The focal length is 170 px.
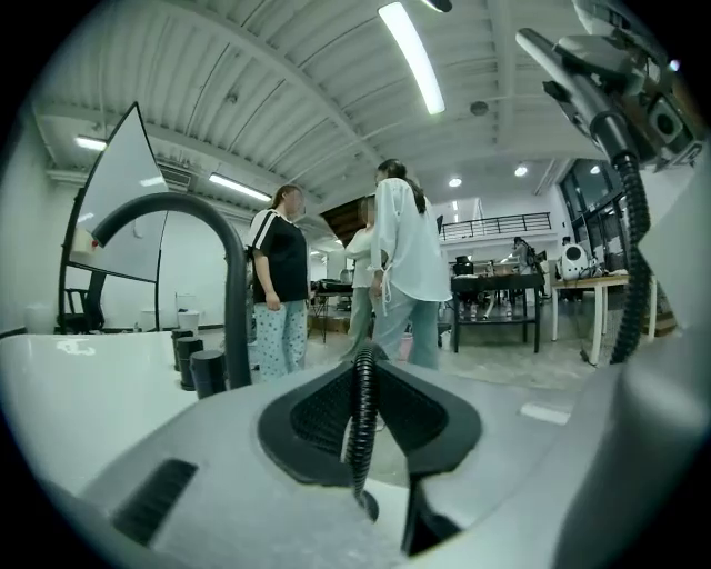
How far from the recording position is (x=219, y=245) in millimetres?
2913

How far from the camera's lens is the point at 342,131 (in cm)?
181.5

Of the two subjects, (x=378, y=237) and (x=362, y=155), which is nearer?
(x=378, y=237)

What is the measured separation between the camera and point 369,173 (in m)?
2.74

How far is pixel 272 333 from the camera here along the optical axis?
920mm

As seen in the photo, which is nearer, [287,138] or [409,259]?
[409,259]

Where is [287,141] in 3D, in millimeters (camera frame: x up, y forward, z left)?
(2010, 1871, 1037)

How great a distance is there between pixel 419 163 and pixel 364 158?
88.8 cm

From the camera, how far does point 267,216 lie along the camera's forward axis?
90.9cm

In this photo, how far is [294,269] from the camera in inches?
40.59

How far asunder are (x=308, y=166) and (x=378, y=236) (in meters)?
2.61

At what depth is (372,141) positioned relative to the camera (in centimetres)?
200.8

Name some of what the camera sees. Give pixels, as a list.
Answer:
- hose (358, 428)

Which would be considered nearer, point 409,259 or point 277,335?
point 409,259

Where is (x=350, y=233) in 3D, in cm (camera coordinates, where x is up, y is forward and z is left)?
(123.1, 416.5, 23.8)

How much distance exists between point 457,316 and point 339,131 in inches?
111.00

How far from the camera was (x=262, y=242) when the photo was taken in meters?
0.86

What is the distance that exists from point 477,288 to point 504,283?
30.7 centimetres
